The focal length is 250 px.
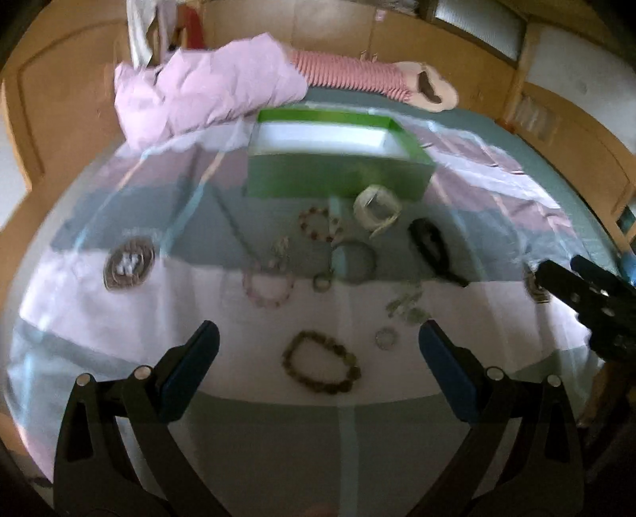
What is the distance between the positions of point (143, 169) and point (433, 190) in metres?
0.551

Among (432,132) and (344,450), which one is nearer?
(344,450)

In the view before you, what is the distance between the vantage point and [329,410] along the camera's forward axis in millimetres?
171

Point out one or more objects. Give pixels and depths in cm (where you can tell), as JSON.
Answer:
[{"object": "pink bead bracelet", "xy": [268, 288]}, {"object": "black strap", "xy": [433, 250], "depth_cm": 30.0}, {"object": "striped plush toy", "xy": [358, 75], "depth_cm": 81.6}, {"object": "open green box", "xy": [338, 175], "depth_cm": 32.2}, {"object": "white bracelet", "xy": [375, 209]}, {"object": "round emblem", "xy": [129, 264], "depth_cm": 23.4}]

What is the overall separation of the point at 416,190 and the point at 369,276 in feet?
0.589

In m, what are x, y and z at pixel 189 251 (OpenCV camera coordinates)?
(-0.148, 0.000, 0.255)

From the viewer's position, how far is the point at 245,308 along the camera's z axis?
0.225 meters

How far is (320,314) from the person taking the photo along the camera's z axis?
230 mm

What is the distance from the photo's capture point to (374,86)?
33.33 inches

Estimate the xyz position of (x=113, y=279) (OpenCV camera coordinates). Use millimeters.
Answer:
(-246, 33, 215)

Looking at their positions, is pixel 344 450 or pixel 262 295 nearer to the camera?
pixel 344 450

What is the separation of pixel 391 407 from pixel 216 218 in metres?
0.292

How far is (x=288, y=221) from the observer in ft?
1.008

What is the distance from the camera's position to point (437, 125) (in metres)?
0.658

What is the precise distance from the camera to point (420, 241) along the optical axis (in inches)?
11.57

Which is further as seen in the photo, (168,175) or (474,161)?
(474,161)

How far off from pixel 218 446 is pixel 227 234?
0.229 m

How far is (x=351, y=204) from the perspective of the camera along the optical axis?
34.3 centimetres
